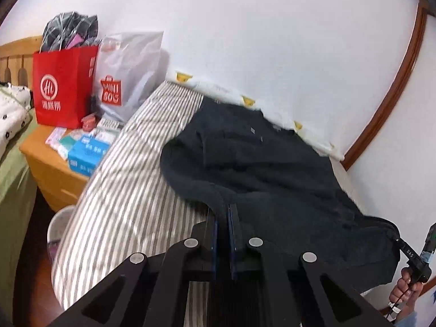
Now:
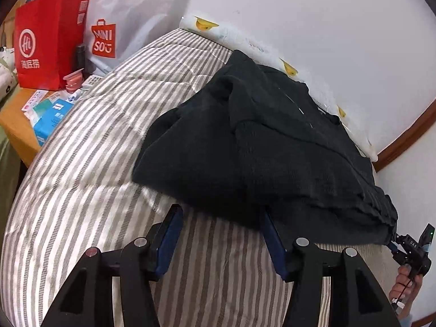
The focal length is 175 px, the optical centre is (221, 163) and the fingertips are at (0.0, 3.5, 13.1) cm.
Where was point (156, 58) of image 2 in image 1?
[156, 108]
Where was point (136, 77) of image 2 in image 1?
[148, 122]
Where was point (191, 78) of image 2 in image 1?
[179, 120]
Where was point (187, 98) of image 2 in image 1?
[178, 133]
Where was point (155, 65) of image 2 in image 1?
[157, 112]
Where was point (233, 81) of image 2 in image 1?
[203, 120]
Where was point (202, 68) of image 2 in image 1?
[185, 112]
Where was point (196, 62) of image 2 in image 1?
[180, 108]
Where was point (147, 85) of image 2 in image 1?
[155, 126]
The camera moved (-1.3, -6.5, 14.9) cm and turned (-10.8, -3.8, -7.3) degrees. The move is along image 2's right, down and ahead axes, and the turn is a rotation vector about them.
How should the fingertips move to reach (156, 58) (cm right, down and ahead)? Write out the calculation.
In image 1: (156, 108)
Lens distortion: too large to triangulate
Depth by eye ≈ 20.8 cm
Right of the camera ≈ -9.4 cm
Down from the camera ≈ -15.1 cm
From the fingertips = (right, down, depth) - fingertips = (-9.4, -15.1, 20.8) - (0.0, 3.5, 13.1) = (-9.4, -18.6, 7.7) cm
Between the fingers? no
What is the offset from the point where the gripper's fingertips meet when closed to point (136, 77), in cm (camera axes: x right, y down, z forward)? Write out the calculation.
In image 1: (148, 122)
Lens distortion: too large to triangulate
Depth by eye ≈ 17.1 cm
Right of the camera ≈ -10.1 cm
Down from the camera ≈ -10.1 cm
From the fingertips = (right, down, depth) - fingertips = (-10.1, -10.1, 17.1) - (0.0, 3.5, 13.1) = (-10.1, -13.6, 4.0) cm
Between the fingers? no
